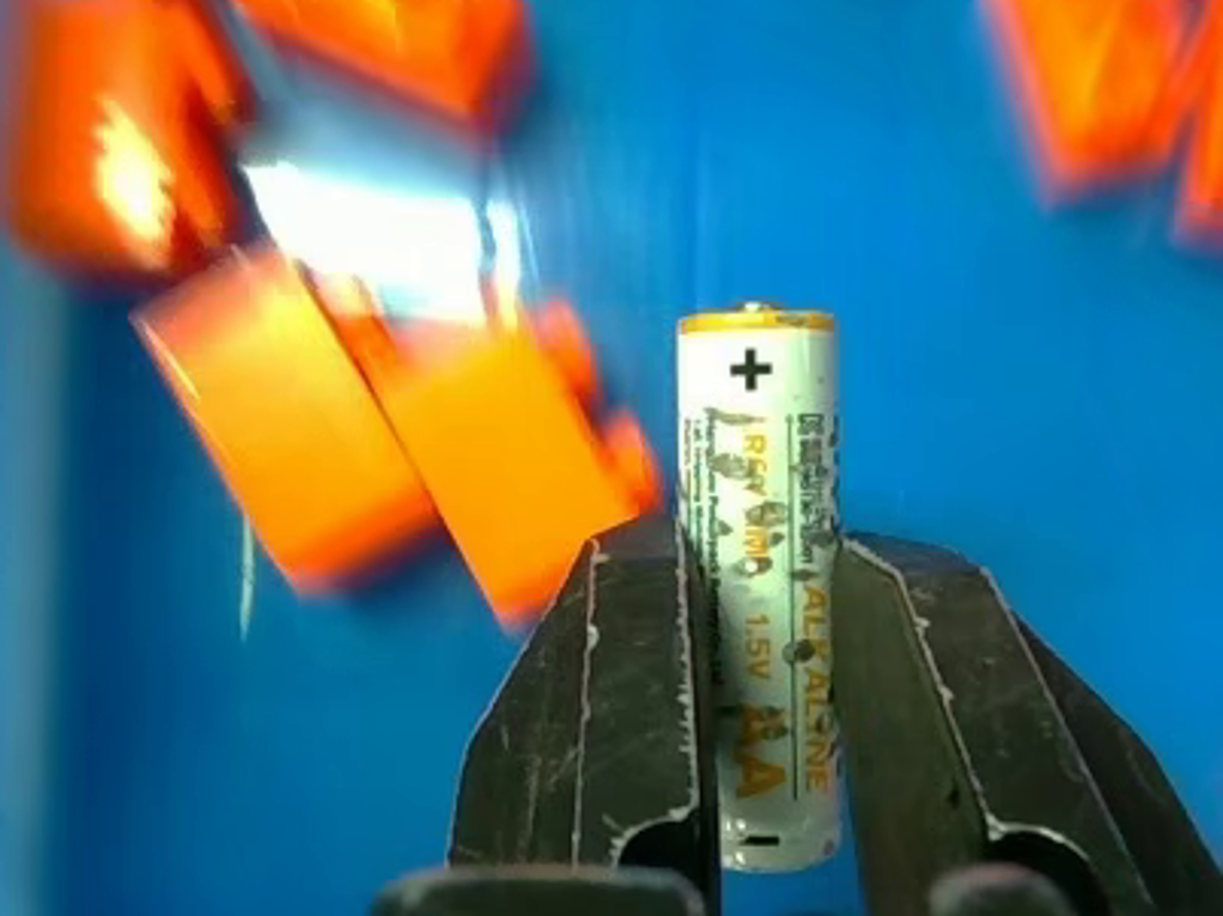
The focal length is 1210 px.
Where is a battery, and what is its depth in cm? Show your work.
Location: (759, 363)
Edge pixels: (754, 305), (769, 871)
Apparent size = √((769 − 754)² + (871 − 305)²) = 566 px
Actual size ≈ 5.2 cm
Depth = focal length × actual size / apparent size = 1210 × 5.2 / 566 = 11.1 cm
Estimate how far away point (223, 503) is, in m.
0.133
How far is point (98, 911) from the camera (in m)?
0.130
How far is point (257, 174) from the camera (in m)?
0.133
